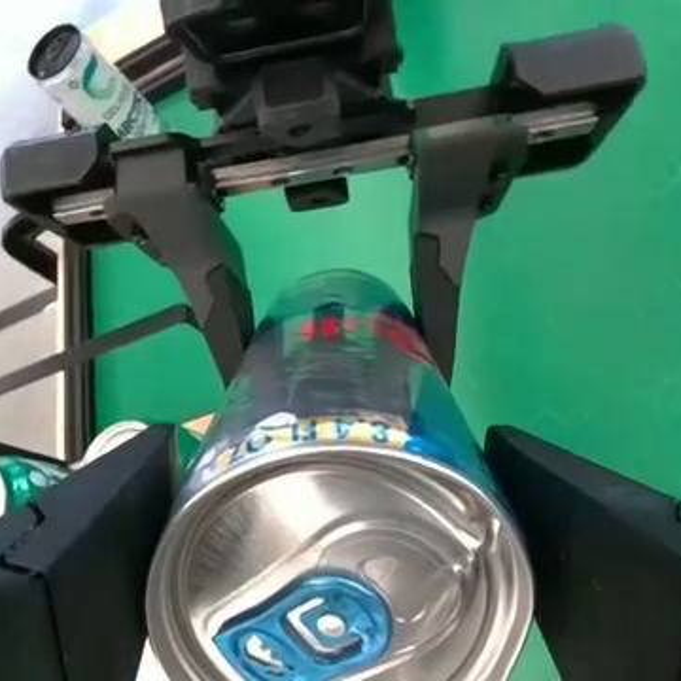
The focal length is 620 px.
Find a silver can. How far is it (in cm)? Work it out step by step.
Position in the image: (74, 74)
Endpoints: (69, 115), (116, 68)
Size in the image = sqrt((116 - 69)^2 + (115 - 68)^2) = 66 px
Physical size: about 5.6 cm
Depth = focal length * physical size / size in the image = 620 * 5.6 / 66 = 52.6 cm
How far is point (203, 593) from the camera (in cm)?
9.8
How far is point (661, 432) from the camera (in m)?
0.377
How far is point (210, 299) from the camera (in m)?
0.204
